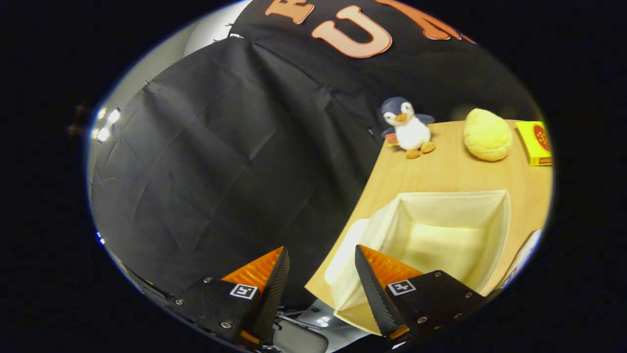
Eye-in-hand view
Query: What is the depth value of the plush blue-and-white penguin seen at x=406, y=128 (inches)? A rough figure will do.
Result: About 16 in from the camera.
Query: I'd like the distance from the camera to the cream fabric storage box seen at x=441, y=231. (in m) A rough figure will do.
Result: Roughly 0.24 m from the viewpoint.
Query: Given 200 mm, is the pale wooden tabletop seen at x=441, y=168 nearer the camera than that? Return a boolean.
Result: false
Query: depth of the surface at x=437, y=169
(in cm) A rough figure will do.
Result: Maybe 38 cm.
